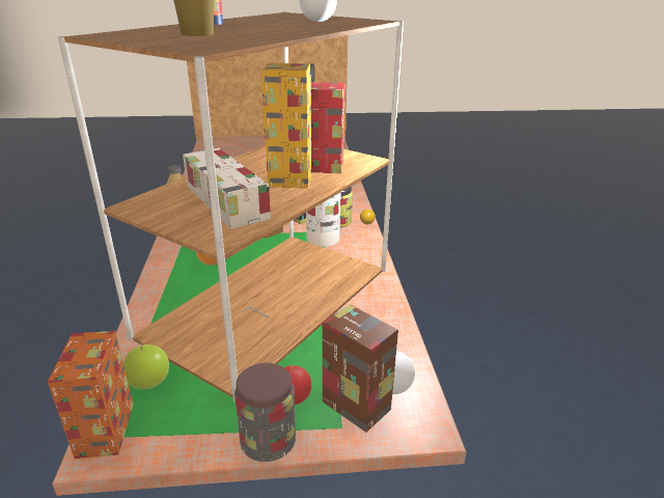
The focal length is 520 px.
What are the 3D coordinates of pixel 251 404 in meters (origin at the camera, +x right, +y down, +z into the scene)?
(-0.109, 0.211, 0.702)

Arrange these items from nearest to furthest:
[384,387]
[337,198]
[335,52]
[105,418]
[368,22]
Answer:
[105,418]
[384,387]
[368,22]
[337,198]
[335,52]

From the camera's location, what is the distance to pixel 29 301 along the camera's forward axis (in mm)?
2431

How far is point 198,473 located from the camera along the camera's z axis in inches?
29.32

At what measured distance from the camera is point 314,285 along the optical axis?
3.788 feet

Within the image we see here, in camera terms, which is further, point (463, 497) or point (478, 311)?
point (478, 311)

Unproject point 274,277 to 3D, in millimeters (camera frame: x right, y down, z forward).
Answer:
(-132, 65, 1183)

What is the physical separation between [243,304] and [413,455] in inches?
19.03

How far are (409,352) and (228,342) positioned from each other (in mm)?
356

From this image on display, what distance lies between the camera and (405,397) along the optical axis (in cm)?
87.2

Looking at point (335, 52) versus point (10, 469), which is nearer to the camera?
point (10, 469)

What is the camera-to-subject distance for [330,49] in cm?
200.0

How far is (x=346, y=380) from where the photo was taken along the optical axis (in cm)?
79.2

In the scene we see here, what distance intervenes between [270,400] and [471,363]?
1554 mm

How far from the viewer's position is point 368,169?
1.038m

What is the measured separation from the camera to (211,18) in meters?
0.751

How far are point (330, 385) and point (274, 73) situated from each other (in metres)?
0.518
